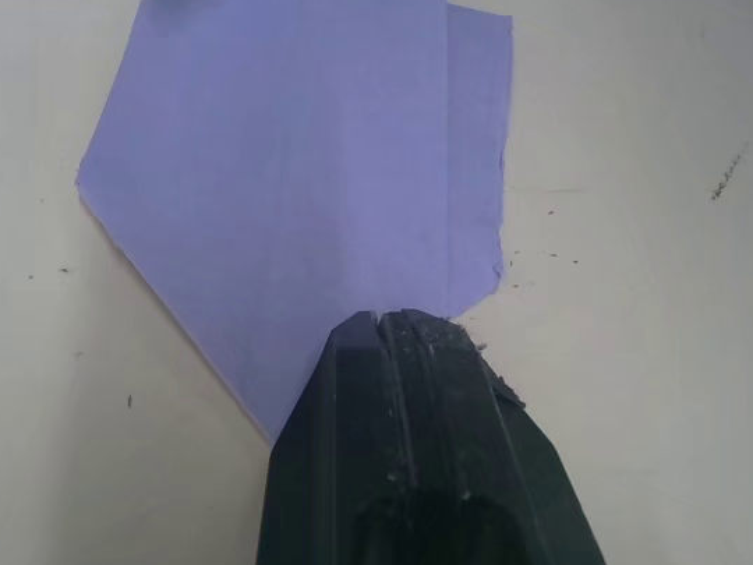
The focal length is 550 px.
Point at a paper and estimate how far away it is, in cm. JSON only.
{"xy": [265, 165], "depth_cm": 10.9}
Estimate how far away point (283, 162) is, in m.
0.109
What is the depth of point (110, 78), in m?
0.122
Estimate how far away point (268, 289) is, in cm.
9.8
